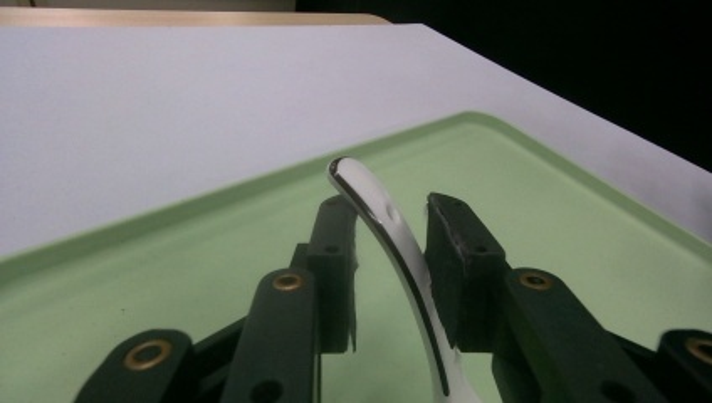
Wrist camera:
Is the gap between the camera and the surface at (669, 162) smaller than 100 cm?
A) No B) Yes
B
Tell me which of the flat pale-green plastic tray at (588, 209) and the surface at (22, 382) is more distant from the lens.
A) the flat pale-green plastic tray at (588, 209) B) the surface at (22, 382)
A
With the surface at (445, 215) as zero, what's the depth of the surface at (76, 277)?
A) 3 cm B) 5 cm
B
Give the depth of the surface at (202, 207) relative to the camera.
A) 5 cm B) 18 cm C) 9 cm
B
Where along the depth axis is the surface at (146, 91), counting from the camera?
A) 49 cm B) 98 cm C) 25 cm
C
